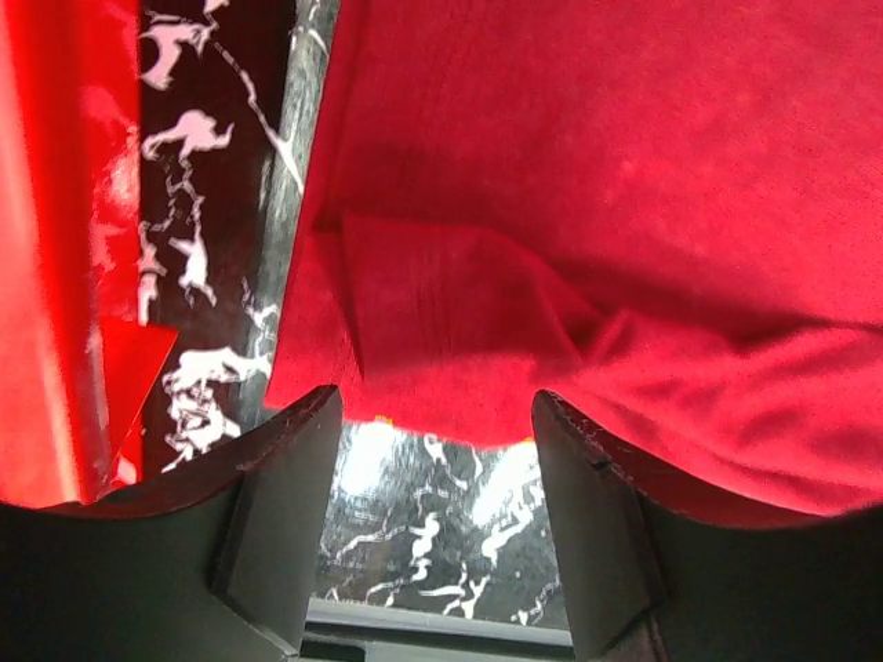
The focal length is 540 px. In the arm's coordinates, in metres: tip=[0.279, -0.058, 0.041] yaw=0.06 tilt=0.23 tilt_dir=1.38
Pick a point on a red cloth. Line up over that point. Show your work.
Red cloth: at (611, 206)
Going straight down, the gripper lands at: (434, 365)
Error right in the picture ≈ 0.048 m
Error up in the picture ≈ 0.046 m
Picture right, in the arm's axes = (cos(yaw), sin(yaw)) = (cos(0.06), sin(0.06)) = (0.998, 0.060)
Picture up, in the arm's axes = (-sin(yaw), cos(yaw)) = (-0.060, 0.998)
Move = error right * picture right + error up * picture up = 0.048 * (0.998, 0.060) + 0.046 * (-0.060, 0.998) = (0.045, 0.049) m
New position = tip + move = (0.279, -0.058) + (0.045, 0.049) = (0.324, -0.009) m
Distance to move = sqrt(0.045^2 + 0.049^2) = 0.067 m
Lined up already (within 0.02 m)? 0.067 >= 0.02, so no
